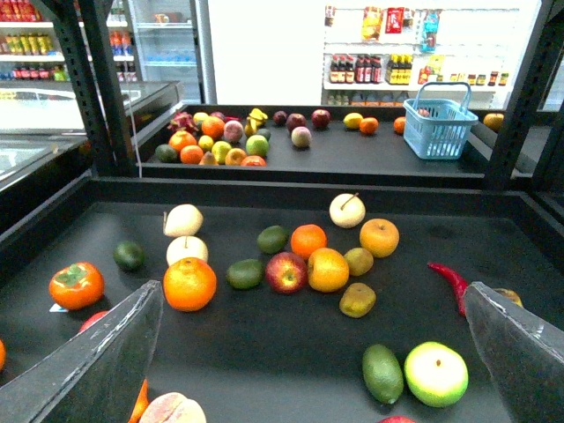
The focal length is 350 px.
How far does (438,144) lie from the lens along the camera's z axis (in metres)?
1.366

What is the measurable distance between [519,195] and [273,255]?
68.2 cm

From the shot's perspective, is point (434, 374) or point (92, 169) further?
point (92, 169)

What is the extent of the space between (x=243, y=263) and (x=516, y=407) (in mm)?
657

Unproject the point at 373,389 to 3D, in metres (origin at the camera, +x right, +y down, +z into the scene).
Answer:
(0.130, 0.249, 0.500)

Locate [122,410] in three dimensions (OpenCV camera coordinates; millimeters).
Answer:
(-37, 45, 80)

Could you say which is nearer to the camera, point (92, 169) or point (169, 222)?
point (169, 222)

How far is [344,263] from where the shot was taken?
27.46 inches

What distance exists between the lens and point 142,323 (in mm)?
86

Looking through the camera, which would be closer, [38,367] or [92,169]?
[38,367]

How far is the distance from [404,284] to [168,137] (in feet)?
4.087

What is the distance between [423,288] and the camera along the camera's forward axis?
71.4cm

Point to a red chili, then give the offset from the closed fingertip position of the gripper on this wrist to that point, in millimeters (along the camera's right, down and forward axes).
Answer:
(458, 283), offset (348, 114, 603)

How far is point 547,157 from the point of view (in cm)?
96.7

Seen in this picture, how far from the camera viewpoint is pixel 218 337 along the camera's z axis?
0.609m

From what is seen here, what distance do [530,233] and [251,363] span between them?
755 millimetres

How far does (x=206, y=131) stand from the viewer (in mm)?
1537

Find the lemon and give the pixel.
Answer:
(352, 121)

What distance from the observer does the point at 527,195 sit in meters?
0.953
